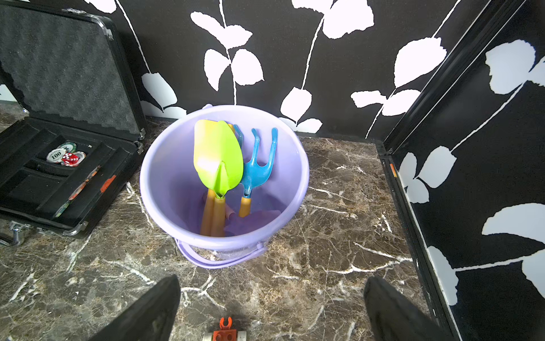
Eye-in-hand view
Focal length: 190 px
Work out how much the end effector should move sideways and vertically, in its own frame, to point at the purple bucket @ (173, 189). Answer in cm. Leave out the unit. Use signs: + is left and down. (14.4, 5.5)
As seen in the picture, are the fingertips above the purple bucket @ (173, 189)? no
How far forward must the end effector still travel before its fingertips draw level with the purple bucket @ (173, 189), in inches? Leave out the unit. 7.0
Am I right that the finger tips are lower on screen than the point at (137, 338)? no
